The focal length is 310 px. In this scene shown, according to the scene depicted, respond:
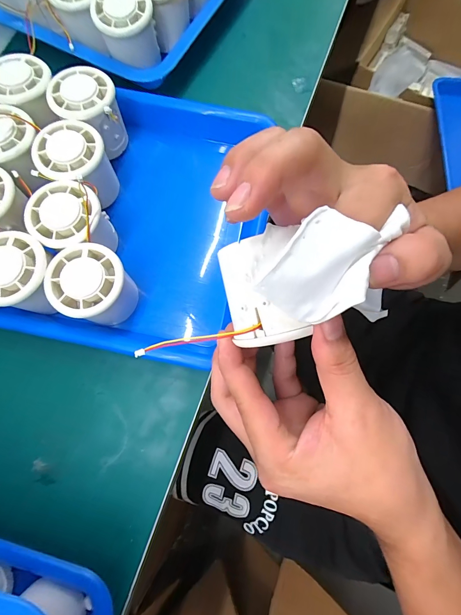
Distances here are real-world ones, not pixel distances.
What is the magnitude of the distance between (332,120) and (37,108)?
0.663 metres

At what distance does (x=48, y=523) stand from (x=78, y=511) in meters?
0.023

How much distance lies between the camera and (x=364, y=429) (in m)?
0.151

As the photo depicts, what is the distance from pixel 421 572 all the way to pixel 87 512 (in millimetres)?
227

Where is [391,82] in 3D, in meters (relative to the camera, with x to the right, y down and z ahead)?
(0.386, -0.537, 0.739)

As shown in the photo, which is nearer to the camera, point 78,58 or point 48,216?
point 48,216

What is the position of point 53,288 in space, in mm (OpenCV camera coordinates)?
(-130, -14, 227)

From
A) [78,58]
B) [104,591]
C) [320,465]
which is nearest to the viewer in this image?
[320,465]

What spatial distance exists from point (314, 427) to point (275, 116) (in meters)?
0.324

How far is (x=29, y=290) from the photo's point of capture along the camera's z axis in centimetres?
22.4

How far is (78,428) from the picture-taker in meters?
0.259

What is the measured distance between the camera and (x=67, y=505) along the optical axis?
0.241 meters

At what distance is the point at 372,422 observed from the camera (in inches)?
5.94

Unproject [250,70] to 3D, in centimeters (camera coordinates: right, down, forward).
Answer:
(2.3, -27.5, 35.7)

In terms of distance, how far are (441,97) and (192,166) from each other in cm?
76.5

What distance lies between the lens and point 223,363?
0.176 meters

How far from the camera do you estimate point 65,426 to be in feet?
0.850

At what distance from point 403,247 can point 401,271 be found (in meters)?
0.011

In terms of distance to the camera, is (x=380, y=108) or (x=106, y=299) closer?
(x=106, y=299)

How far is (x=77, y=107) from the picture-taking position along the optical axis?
26.2 centimetres

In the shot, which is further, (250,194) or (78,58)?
(78,58)

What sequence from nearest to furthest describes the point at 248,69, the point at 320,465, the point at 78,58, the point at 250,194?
the point at 250,194
the point at 320,465
the point at 78,58
the point at 248,69

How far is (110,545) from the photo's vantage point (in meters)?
0.234
